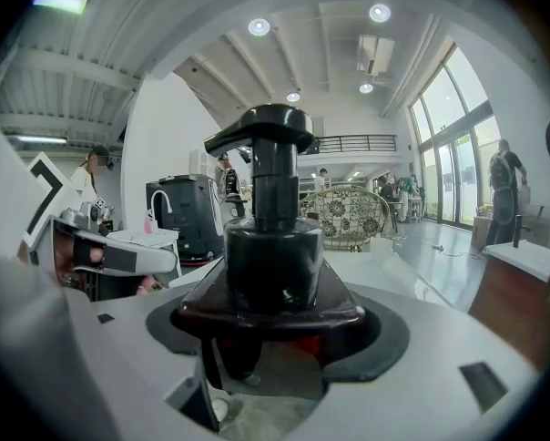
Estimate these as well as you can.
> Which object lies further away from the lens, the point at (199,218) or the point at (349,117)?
The point at (349,117), I'd say.
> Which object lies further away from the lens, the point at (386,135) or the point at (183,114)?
The point at (386,135), I'd say.
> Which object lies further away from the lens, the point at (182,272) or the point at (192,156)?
The point at (192,156), I'd say.
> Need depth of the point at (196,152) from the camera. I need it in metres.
Somewhere near 2.47 m.
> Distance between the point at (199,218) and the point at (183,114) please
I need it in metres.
Somewhere around 2.62 m.
